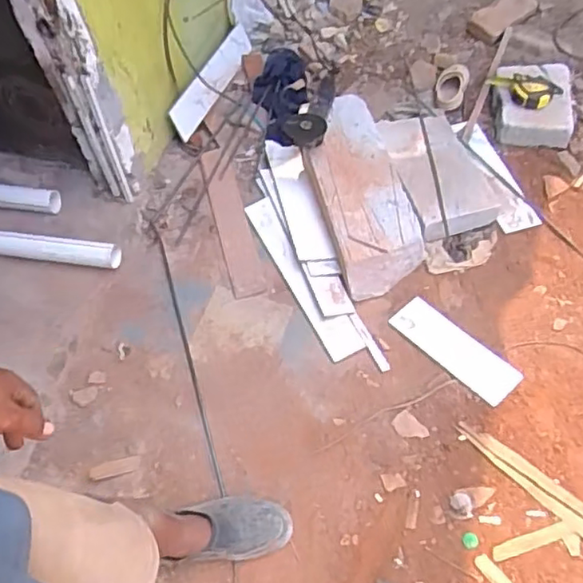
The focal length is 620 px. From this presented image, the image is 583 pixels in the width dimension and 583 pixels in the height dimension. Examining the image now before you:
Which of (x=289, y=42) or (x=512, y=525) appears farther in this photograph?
(x=289, y=42)

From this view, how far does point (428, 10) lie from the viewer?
1945mm

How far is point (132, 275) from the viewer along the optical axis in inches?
59.00

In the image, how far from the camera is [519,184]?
161.4 cm

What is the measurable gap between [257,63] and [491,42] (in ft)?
2.296

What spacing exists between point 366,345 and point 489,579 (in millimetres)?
510

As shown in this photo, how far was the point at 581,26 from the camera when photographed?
1.896 m

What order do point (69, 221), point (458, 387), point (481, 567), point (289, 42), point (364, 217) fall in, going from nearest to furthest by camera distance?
point (481, 567) → point (458, 387) → point (364, 217) → point (69, 221) → point (289, 42)

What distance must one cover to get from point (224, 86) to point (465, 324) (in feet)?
3.267

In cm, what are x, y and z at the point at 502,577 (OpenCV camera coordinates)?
(37.7, 51.0, 110.7)

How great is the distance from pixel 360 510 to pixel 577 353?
0.578m

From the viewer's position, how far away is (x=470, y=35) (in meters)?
1.867

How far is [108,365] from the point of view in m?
1.373

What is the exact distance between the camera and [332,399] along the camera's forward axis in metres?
1.312

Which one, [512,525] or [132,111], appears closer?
[512,525]

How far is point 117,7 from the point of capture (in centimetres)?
138.5

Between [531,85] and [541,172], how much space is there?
0.748 feet

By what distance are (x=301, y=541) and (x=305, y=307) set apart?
0.503m

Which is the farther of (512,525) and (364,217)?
(364,217)

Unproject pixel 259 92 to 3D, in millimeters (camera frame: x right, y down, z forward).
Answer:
(-92, -579, 1802)

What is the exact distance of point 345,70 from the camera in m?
1.870

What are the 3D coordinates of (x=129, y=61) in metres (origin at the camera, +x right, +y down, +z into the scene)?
(-0.380, -0.539, 1.456)

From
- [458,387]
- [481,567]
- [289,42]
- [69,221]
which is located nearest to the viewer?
[481,567]
